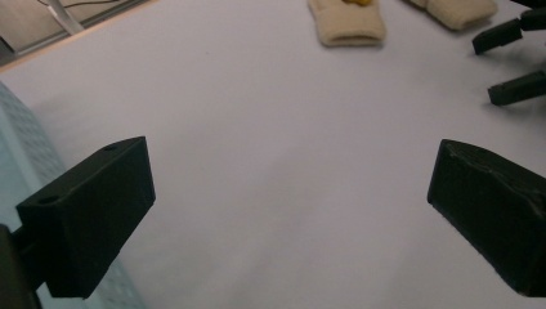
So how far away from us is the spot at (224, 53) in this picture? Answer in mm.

311 millimetres

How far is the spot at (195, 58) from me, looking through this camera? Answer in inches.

12.1 inches

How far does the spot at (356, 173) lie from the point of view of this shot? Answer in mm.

235 millimetres

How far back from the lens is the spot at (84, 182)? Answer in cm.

5.9 centimetres

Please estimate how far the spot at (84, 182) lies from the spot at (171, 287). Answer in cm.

15.4 centimetres

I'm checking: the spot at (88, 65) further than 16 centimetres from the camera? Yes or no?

Yes

